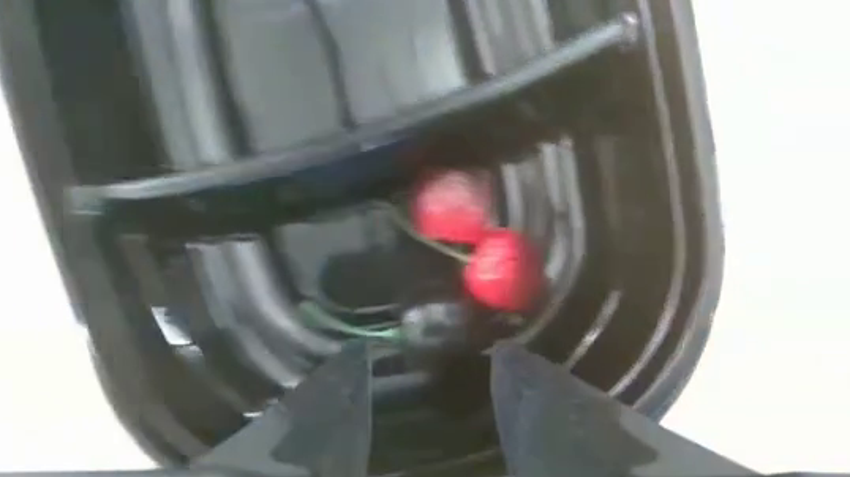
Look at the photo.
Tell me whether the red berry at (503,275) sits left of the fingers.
No.
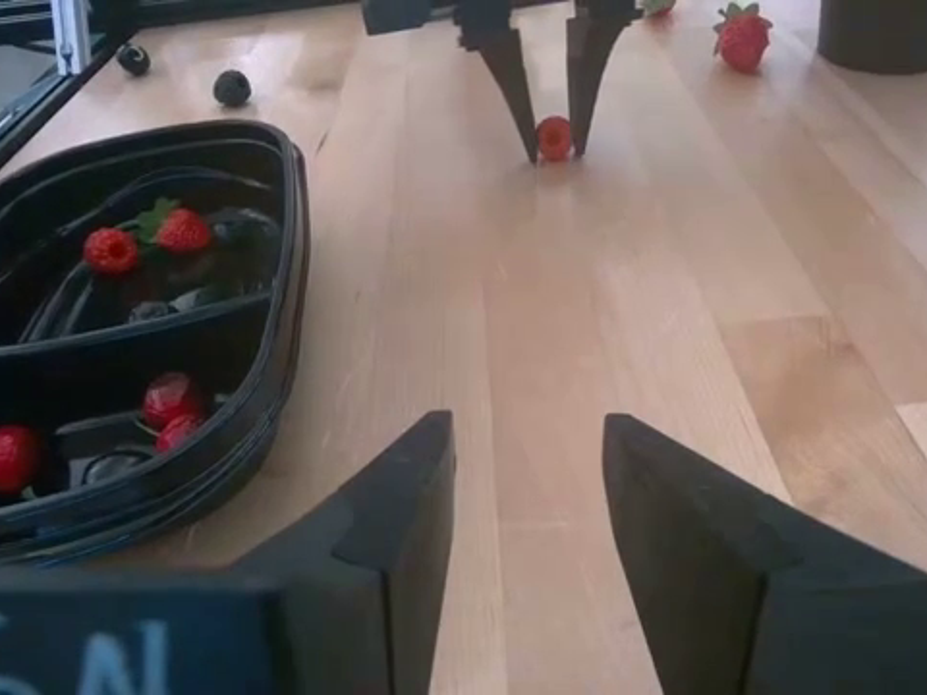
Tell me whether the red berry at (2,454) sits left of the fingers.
Yes.
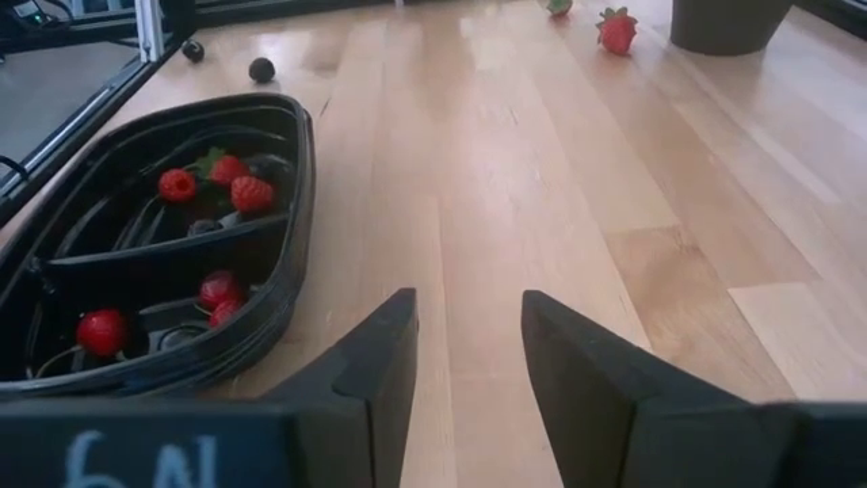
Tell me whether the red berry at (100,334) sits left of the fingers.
Yes.
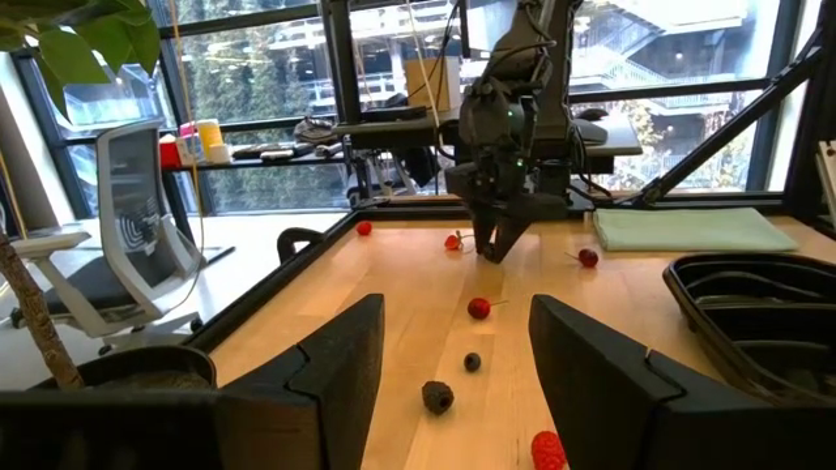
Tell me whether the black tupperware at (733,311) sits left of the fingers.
No.
